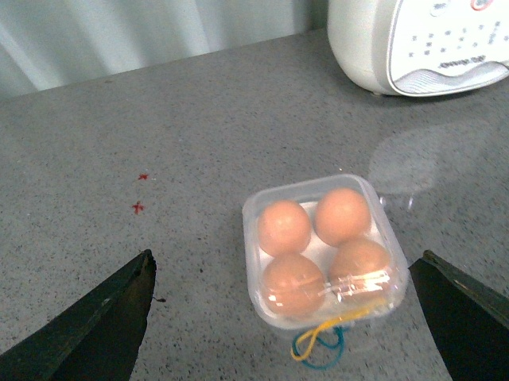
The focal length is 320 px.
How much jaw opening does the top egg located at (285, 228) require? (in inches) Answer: 1.5
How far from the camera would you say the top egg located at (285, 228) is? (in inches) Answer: 8.7
